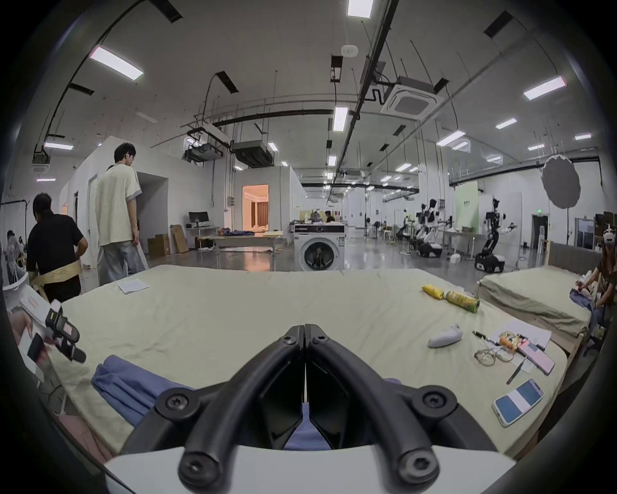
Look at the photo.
Question: Could you check if the spot at pixel [384, 214] is closer to the camera than 300 cm?
A: No
B: Yes
Answer: A

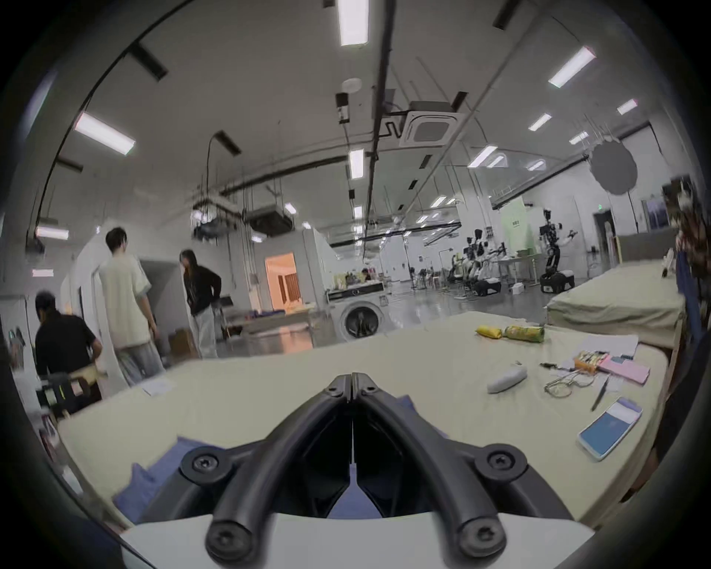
Question: Could you check if the spot at pixel [261, 276] is closer to the camera than 1000 cm?
A: Yes
B: No
Answer: A

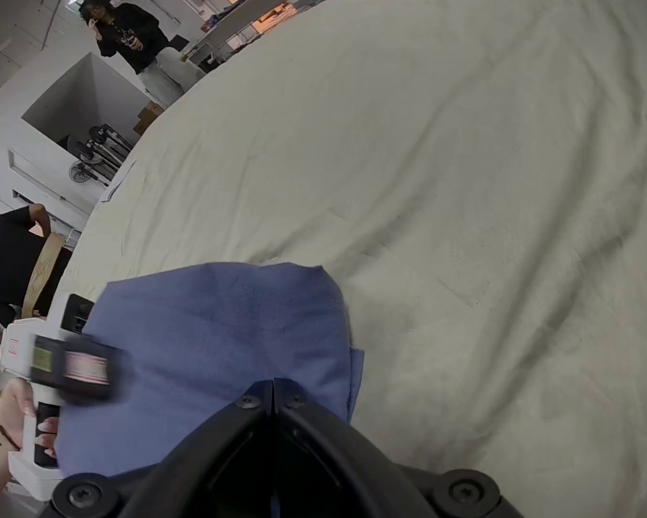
Question: Could you check if the spot at pixel [133, 112] is closer to the camera than 860 cm?
A: Yes
B: No
Answer: A

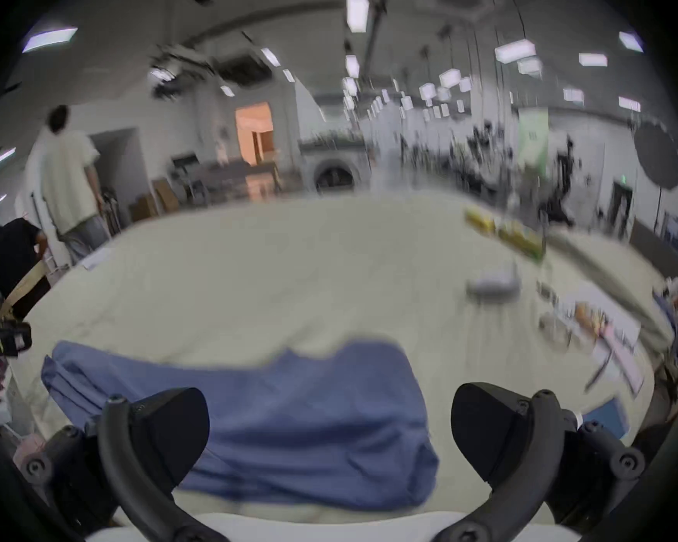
Question: Could you check if the spot at pixel [329, 300] is closer to the camera than 50 cm?
A: No
B: Yes
Answer: B

